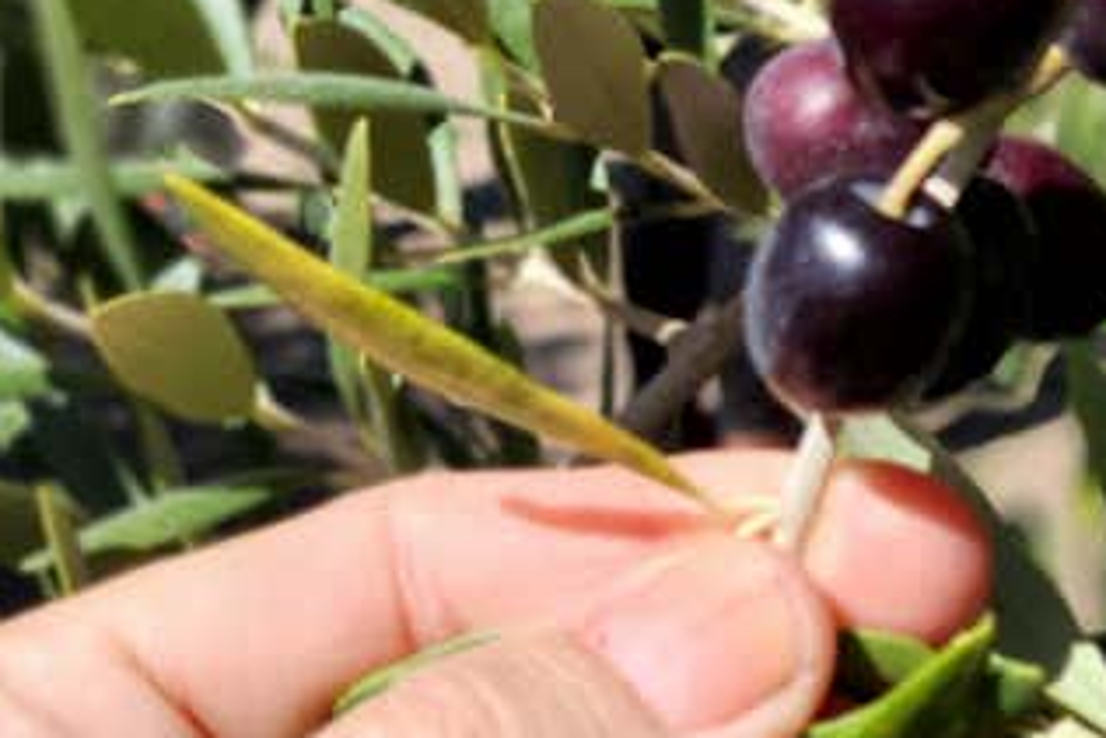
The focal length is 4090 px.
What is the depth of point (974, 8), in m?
0.230
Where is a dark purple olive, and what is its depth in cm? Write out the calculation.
Pixel: (855, 299)
Opposite edges: (771, 389), (943, 211)
Size in pixels = sqrt((943 - 771)^2 + (389 - 211)^2) = 248 px
Real size ≈ 1.5 cm
Distance = focal length * real size / size in pixels = 4090 * 1.5 / 248 = 24.7 cm
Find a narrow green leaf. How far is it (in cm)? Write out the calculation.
Pixel: (414, 341)
Opposite edges: (169, 187), (694, 494)
Size in pixels = sqrt((694 - 169)^2 + (494 - 187)^2) = 608 px
Real size ≈ 3.8 cm
Distance = focal length * real size / size in pixels = 4090 * 3.8 / 608 = 25.6 cm
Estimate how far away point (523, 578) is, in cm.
38.1
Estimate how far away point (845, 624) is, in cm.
29.1
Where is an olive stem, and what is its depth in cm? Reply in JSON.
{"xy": [806, 484], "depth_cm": 26.7}
